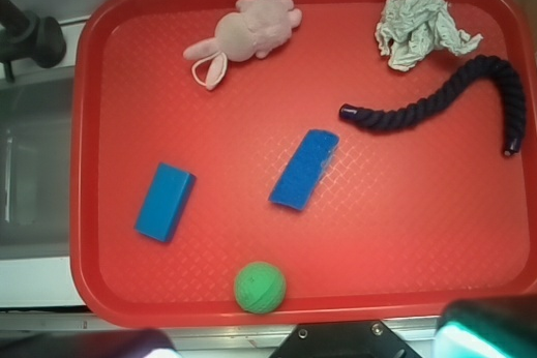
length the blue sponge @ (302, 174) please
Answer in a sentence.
I'd guess 7.0 cm.
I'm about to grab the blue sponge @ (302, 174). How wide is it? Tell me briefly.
Probably around 2.8 cm.
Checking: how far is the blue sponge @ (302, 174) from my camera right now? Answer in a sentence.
It's about 28.2 cm away.
